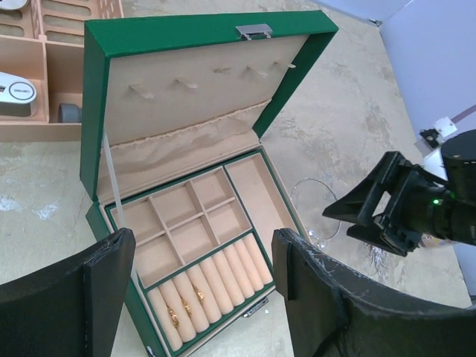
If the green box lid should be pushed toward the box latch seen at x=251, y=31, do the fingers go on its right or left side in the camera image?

left

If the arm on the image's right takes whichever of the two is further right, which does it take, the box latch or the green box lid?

the box latch

